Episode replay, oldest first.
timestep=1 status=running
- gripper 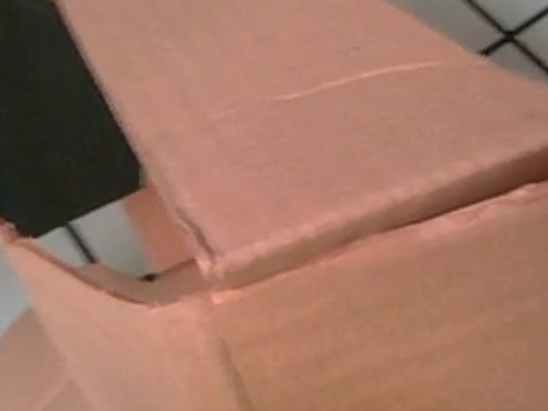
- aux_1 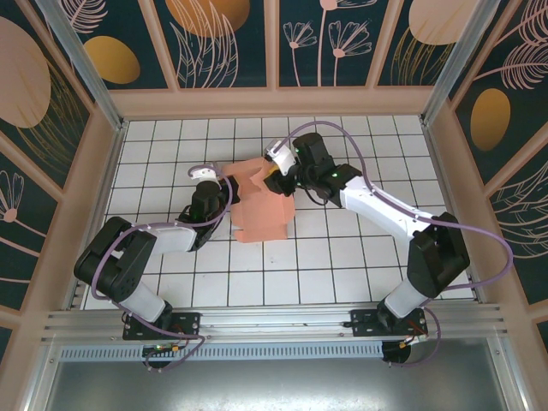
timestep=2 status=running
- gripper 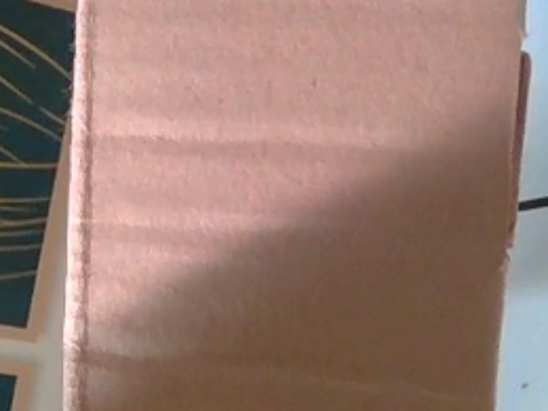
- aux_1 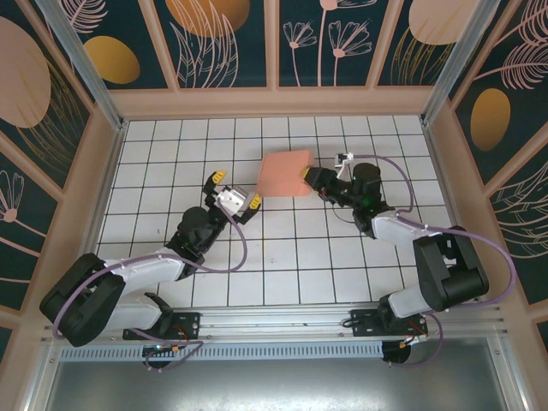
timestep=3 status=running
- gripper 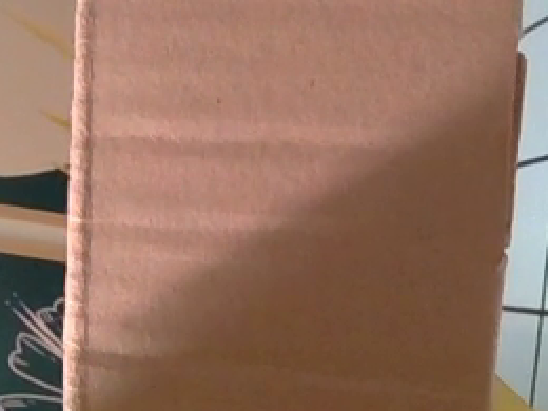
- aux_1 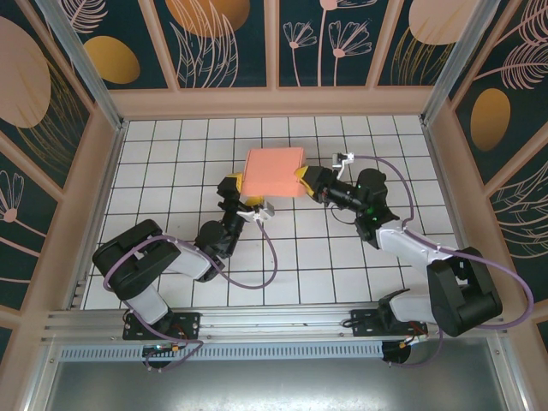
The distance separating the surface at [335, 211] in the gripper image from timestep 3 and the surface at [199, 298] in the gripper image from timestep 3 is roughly 15 mm.
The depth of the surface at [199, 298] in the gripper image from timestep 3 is 78 mm.
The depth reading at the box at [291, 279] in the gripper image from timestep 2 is 78 mm.
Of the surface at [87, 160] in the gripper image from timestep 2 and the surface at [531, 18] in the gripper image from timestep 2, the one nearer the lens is the surface at [87, 160] in the gripper image from timestep 2.
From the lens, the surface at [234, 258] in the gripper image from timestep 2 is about 78 mm away.
